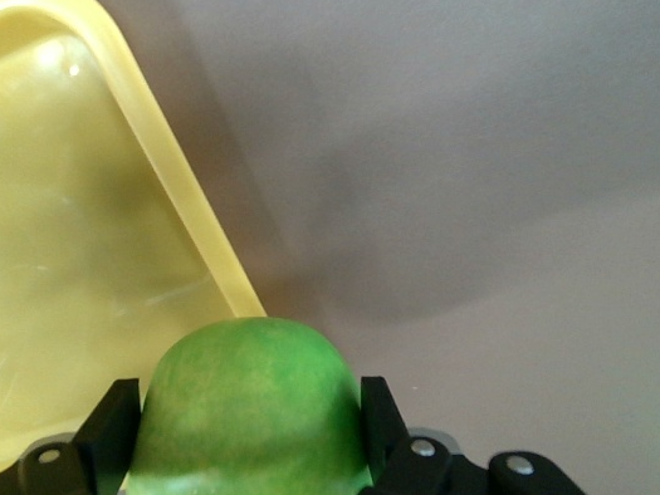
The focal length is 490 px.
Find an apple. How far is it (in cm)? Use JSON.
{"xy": [249, 429], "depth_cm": 12.4}
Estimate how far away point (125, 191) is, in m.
0.234
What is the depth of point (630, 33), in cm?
19.9
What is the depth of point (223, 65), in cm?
21.1
